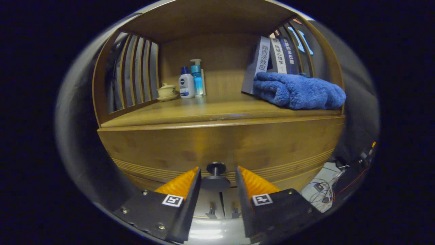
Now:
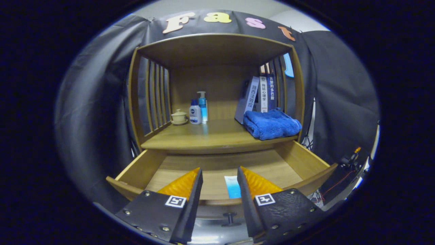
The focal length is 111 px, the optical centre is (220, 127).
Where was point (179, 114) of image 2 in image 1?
[166, 87]
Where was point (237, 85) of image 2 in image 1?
[242, 52]
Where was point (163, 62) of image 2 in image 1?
[150, 35]
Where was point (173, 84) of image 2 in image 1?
[163, 58]
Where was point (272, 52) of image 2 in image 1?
[281, 15]
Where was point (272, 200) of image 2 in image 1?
on the gripper
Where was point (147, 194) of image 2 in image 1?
on the gripper
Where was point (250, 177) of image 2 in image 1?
on the gripper
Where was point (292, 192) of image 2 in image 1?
on the gripper
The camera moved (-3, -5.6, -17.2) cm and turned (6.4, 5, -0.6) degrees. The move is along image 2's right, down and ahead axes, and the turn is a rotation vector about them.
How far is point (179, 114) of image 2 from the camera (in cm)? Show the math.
In image 1: (166, 87)
Lens distortion: too large to triangulate
Depth: about 52.8 cm
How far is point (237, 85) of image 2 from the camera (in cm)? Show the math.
In image 1: (242, 52)
Lens distortion: too large to triangulate
Depth: about 60.7 cm
